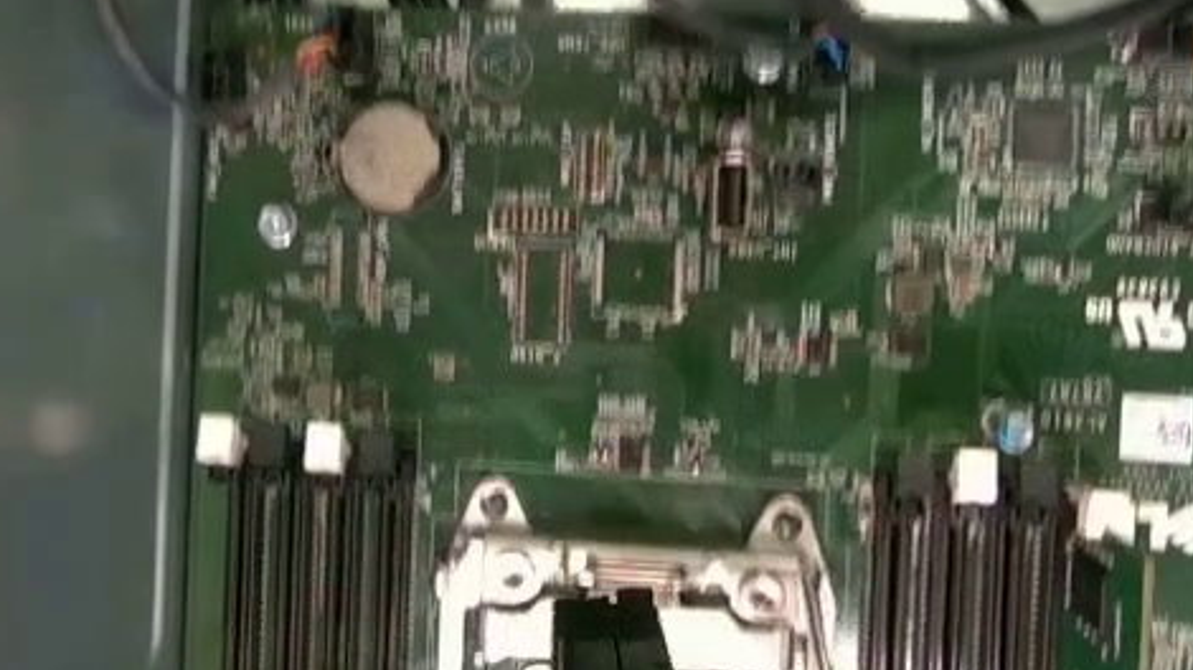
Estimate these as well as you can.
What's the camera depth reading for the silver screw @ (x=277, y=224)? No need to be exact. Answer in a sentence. The camera's distance to the silver screw @ (x=277, y=224) comes out to 8 in.
